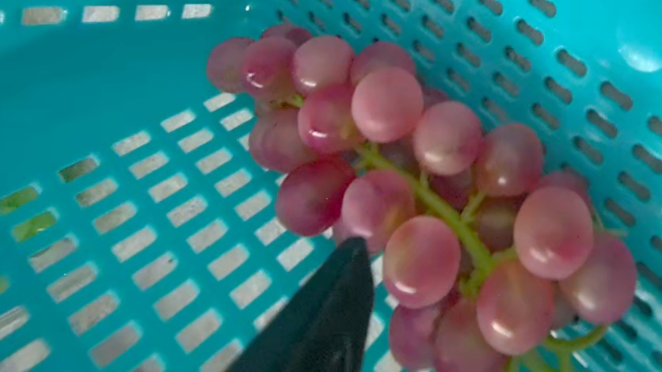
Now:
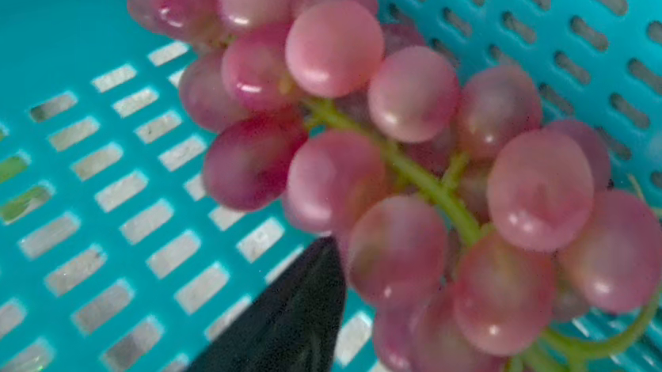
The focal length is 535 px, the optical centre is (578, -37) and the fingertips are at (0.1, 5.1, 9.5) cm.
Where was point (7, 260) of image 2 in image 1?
[104, 261]
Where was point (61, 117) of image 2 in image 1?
[139, 151]
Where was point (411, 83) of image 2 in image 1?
[447, 133]
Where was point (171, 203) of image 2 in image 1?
[225, 222]
